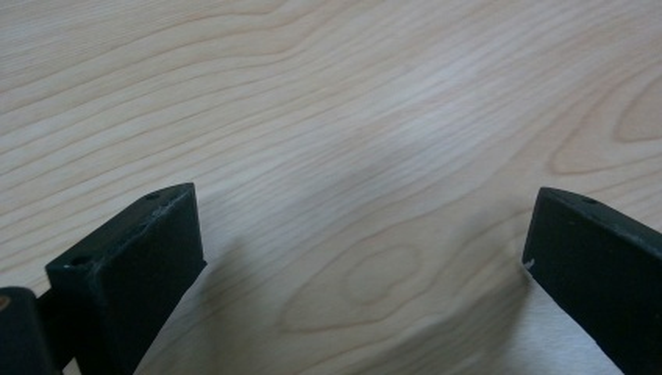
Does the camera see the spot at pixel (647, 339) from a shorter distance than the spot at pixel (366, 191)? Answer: Yes
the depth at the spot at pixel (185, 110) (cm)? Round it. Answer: 13
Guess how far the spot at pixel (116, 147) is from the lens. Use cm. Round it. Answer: 13
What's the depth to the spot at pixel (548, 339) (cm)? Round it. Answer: 10
